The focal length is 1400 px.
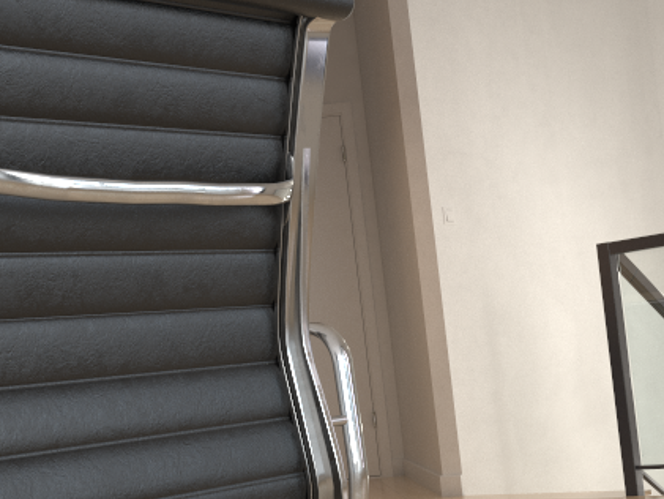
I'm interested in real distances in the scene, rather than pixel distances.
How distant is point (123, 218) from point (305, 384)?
0.94 feet

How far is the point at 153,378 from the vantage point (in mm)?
1323

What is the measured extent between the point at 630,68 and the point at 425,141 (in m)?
2.02

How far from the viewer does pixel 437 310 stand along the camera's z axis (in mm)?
6351

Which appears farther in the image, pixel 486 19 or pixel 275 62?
pixel 486 19

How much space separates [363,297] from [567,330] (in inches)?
51.4

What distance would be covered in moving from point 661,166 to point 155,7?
7085mm

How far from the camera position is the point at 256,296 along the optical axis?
4.69ft

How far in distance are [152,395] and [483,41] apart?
5.75 m

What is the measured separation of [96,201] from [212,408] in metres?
0.28

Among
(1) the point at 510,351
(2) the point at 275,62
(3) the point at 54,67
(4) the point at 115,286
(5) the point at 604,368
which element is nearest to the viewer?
(3) the point at 54,67

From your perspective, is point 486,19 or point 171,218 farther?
point 486,19

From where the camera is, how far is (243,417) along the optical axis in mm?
1395

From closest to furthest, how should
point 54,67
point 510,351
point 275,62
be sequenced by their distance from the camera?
1. point 54,67
2. point 275,62
3. point 510,351

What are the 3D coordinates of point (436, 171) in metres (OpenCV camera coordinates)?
(0.47, -0.35, 6.44)

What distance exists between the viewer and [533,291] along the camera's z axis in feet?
22.7

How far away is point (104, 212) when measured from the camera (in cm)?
126

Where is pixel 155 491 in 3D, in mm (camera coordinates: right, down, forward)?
(-164, 225, 1283)

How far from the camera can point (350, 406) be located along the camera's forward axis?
4.83 ft

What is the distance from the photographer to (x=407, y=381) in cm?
730

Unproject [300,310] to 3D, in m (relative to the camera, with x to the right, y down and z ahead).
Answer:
(-0.03, 0.06, 1.45)

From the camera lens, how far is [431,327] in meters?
6.38

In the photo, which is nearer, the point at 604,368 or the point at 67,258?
the point at 67,258
